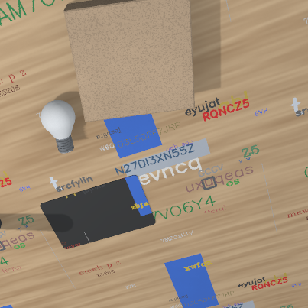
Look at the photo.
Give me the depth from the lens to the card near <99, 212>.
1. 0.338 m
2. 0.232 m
1. 0.338 m
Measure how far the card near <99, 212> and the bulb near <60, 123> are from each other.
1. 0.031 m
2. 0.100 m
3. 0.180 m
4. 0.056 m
2. 0.100 m
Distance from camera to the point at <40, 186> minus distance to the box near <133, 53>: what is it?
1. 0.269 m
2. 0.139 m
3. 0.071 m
3. 0.071 m
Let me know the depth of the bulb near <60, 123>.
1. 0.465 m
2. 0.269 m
2. 0.269 m
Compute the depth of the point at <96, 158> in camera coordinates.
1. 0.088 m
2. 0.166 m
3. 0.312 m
3. 0.312 m
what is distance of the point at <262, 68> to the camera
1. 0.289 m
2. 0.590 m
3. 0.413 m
1. 0.289 m
